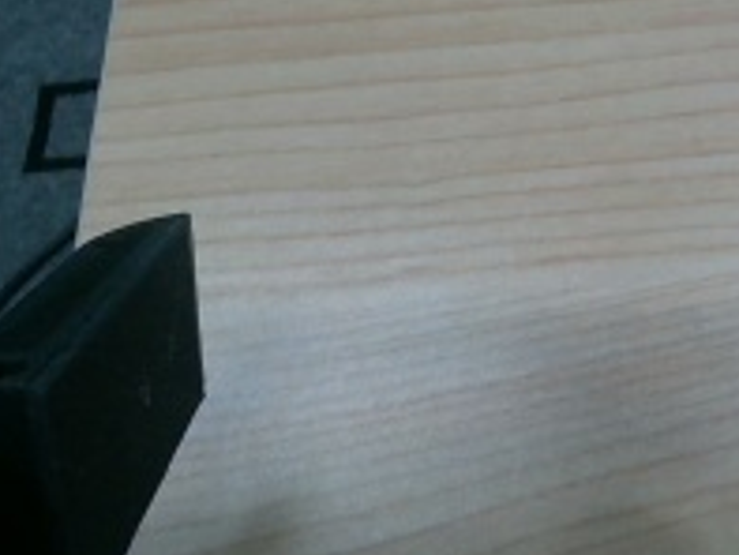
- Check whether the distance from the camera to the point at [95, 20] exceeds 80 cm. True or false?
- true
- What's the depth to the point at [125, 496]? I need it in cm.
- 8 cm
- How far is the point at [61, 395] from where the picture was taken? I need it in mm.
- 68 mm
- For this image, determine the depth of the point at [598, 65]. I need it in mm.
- 161 mm
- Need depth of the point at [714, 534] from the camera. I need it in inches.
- 4 in
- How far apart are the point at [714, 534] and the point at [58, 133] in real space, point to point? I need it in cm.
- 95 cm
